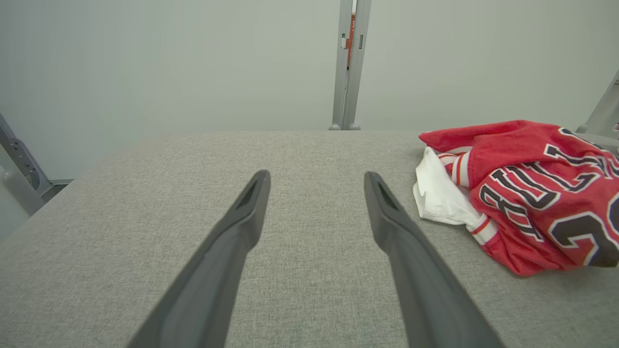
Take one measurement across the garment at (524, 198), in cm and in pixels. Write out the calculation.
Physical size ≈ 14.7 cm
Opposite edges: (516, 120), (532, 274)
Size in the image = sqrt((532 - 516)^2 + (274 - 120)^2) = 155 px
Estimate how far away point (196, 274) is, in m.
0.061
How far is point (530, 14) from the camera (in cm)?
63.9
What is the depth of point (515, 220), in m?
0.192
